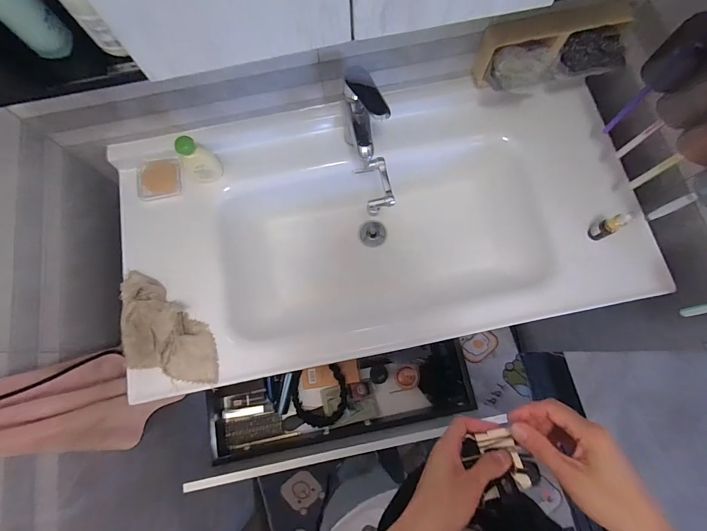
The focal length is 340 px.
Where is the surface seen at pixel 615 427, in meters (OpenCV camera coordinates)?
(1.099, 0.681, 1.437)

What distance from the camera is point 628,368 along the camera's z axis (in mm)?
1355

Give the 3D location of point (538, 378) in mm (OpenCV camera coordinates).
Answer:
(767, 468, 1418)

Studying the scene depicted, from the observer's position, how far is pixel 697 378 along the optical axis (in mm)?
1202

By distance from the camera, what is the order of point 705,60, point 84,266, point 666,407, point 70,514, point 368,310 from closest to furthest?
1. point 705,60
2. point 70,514
3. point 84,266
4. point 368,310
5. point 666,407

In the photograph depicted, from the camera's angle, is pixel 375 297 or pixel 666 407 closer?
pixel 375 297

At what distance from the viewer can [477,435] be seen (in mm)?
372

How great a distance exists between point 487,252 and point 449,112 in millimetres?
311

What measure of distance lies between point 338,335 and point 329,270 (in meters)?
0.156

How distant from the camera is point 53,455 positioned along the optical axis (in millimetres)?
526

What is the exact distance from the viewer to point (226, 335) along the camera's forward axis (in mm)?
655

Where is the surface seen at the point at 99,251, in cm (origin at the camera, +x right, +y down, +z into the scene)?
(-51.2, -2.8, 69.4)

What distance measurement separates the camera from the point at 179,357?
624 millimetres

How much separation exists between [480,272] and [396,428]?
1.368 feet

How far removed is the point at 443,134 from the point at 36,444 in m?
0.890

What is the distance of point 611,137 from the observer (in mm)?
698

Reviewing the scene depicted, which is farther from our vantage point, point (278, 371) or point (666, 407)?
point (666, 407)

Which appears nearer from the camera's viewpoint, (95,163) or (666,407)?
(95,163)

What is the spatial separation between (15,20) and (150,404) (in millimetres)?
644

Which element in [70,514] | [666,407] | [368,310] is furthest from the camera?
[666,407]

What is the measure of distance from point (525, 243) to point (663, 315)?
12.20 inches

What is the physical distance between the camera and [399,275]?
32.88 inches

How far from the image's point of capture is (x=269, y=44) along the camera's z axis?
39.4cm
